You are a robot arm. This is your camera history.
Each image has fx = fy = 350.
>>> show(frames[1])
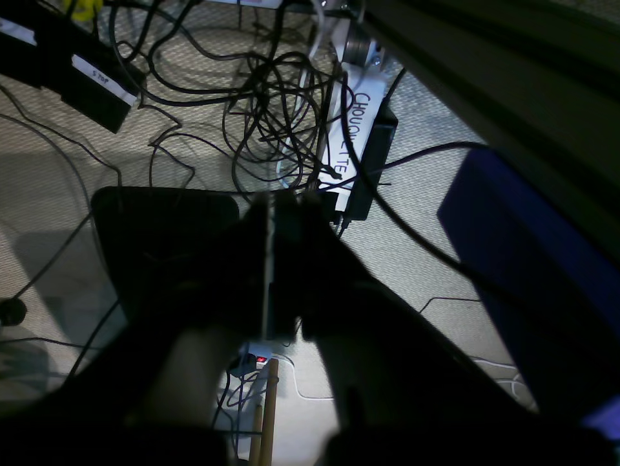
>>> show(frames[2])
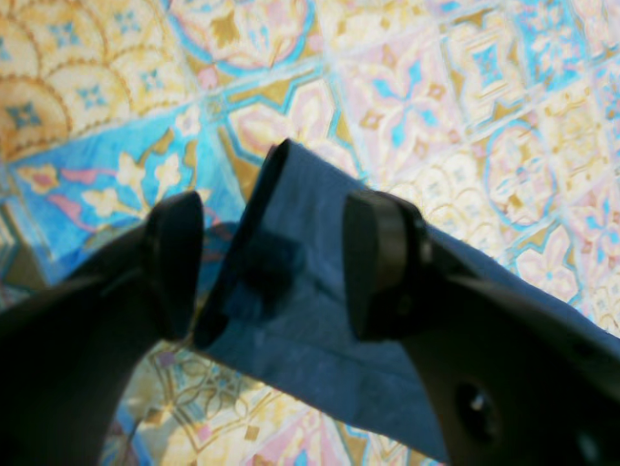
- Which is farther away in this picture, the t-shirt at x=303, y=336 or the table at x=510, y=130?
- the table
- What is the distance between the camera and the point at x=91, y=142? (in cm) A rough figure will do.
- 15 centimeters
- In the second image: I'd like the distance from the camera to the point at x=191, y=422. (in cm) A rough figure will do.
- 17 centimeters
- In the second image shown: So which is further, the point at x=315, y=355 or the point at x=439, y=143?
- the point at x=439, y=143
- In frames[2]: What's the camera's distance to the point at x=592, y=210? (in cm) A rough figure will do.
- 33 centimeters
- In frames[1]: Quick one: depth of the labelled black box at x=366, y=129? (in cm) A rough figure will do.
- 50 centimeters
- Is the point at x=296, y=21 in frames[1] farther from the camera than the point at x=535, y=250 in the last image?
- yes
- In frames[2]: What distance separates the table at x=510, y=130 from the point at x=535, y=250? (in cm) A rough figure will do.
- 10 centimeters
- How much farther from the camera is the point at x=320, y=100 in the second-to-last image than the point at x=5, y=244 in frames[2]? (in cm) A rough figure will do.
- 35 centimeters
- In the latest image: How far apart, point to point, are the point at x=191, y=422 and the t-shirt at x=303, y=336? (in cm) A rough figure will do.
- 7 centimeters
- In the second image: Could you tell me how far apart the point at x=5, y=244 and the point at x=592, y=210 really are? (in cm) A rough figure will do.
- 43 centimeters
